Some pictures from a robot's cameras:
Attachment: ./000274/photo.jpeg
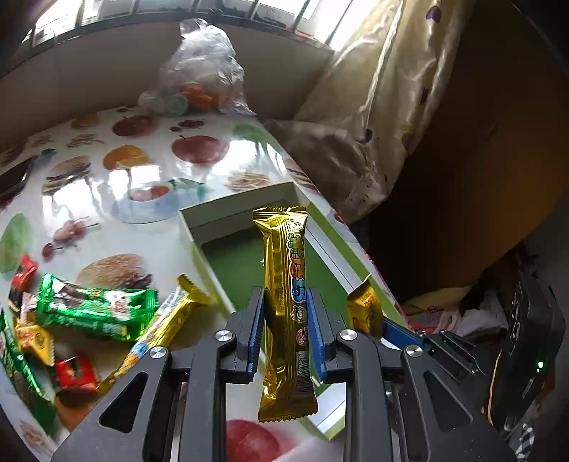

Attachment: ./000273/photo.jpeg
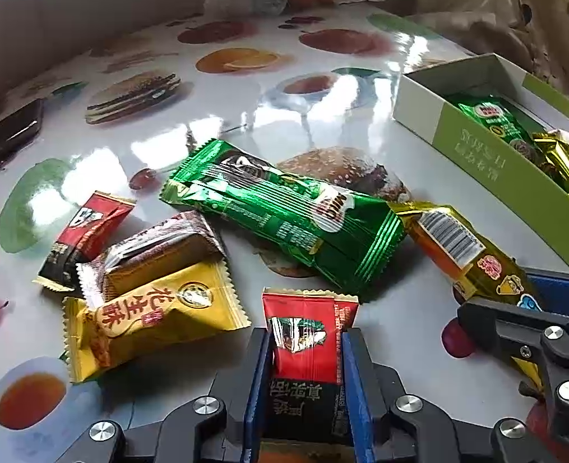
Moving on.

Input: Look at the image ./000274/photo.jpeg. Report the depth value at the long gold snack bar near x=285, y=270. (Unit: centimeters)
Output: 11.6
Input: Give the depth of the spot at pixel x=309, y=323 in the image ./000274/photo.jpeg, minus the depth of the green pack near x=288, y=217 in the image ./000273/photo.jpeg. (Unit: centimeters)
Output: -5.7
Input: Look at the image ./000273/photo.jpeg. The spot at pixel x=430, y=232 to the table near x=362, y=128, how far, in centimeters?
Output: 11.1
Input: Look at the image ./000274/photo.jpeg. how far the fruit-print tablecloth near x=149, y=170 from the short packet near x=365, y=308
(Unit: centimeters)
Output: 29.8
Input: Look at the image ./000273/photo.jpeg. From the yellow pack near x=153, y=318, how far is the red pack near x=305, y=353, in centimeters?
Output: 6.0
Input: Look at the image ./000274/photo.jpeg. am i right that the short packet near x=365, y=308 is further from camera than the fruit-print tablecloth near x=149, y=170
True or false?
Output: false
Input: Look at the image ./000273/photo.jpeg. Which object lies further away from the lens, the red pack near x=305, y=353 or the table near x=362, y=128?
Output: table
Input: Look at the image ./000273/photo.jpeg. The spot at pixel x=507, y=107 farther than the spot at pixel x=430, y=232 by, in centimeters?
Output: 10.7
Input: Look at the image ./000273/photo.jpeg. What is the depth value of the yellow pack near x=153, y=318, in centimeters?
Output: 12.4
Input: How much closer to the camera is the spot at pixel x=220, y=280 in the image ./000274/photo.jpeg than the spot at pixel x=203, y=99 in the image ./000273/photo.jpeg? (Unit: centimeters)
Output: 5.6
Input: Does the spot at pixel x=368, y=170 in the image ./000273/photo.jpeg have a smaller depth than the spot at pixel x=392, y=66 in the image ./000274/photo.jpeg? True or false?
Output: true
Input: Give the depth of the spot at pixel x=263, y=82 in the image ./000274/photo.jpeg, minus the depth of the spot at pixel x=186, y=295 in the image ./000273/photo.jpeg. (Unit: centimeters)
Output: 35.9
